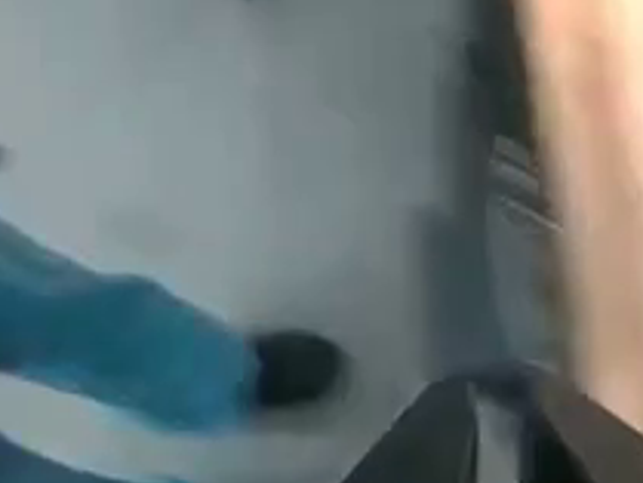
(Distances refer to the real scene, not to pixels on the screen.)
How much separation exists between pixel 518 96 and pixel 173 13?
4.212 feet

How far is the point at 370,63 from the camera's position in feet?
4.372

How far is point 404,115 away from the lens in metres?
1.290

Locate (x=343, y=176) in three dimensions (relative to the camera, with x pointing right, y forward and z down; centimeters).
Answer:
(3.1, 131.6, -8.4)

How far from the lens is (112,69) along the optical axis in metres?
1.564

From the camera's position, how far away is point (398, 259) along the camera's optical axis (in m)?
1.251

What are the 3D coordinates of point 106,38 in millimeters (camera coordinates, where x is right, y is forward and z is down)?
(-330, 1584, -314)

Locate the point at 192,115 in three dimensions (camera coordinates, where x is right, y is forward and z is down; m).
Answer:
(-0.183, 1.465, -0.181)

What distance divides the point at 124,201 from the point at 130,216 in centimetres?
2.8

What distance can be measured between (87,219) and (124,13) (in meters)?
0.328

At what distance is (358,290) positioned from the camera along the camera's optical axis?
4.170 ft

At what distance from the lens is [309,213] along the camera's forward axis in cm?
133.2

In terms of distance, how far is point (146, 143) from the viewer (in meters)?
1.499

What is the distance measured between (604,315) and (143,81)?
132.3 cm

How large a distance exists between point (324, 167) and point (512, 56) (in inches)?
40.54

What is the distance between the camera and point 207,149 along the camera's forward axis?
1.437 meters

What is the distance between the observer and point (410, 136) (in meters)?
1.278
